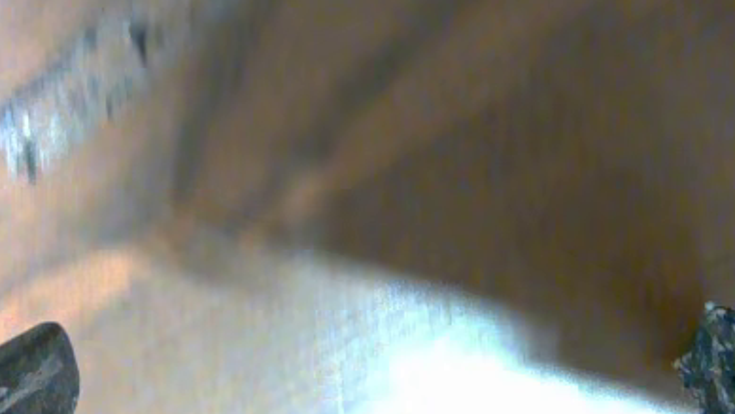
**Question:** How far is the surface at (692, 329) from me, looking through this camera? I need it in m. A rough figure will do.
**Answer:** 0.10 metres

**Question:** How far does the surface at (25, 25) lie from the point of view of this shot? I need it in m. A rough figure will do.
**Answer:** 0.13 metres

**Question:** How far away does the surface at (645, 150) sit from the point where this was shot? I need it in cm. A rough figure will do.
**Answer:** 10 centimetres

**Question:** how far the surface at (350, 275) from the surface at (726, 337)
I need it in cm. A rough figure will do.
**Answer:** 6 centimetres

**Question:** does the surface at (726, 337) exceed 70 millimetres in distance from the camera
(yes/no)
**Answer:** yes

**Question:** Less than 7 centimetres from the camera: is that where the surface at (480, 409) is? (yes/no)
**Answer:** no

